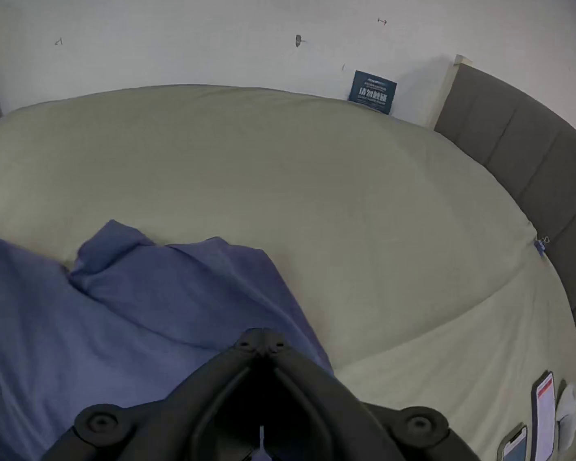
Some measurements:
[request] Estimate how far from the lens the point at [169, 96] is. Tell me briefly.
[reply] That's 476 millimetres.
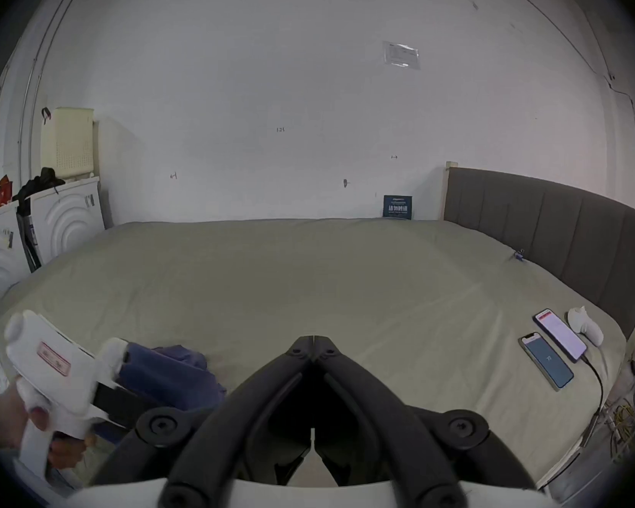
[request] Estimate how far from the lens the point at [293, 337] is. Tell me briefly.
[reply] That's 337 millimetres.
